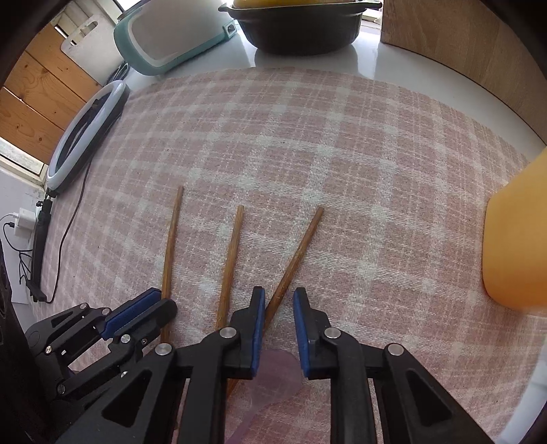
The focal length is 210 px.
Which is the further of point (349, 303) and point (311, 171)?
point (311, 171)

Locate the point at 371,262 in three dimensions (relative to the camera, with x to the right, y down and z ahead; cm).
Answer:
(6.1, 1.6, 12.3)

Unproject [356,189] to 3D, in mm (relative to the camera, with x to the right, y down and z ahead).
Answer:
(55, -33, 134)

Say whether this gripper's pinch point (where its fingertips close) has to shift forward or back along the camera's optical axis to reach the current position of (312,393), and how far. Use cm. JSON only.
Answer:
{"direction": "back", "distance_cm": 1.8}

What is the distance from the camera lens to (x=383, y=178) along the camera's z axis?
132 millimetres

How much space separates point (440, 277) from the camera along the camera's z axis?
0.360 ft

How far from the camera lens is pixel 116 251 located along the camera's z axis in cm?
16.5

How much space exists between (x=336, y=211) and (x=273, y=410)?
0.148 metres

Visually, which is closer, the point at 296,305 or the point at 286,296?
the point at 296,305

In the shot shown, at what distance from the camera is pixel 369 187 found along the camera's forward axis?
133mm

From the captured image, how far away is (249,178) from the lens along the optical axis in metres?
0.150

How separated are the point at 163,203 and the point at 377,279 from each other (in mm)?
176

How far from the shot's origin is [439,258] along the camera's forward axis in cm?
11.3

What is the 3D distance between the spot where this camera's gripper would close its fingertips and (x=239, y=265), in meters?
0.032

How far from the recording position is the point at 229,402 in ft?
0.388

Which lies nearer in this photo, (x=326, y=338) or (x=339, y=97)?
(x=326, y=338)

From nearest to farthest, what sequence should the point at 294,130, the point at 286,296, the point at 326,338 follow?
the point at 326,338, the point at 286,296, the point at 294,130

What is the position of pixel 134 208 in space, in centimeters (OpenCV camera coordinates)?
(-13.8, -2.9, 17.0)

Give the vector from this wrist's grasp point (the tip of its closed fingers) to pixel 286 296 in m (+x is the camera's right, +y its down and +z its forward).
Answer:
(0.006, 0.001, 0.000)

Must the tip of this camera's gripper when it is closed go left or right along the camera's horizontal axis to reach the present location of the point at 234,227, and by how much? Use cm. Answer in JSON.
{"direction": "left", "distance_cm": 2.9}

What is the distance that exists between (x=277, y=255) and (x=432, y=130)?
17.6 centimetres

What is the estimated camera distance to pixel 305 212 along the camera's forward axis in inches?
5.41

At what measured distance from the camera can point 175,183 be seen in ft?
0.539

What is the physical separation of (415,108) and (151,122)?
290 millimetres

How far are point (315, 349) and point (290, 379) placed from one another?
0.069m

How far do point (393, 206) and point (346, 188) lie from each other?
0.035m

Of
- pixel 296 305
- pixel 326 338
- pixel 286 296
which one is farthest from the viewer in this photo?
pixel 286 296
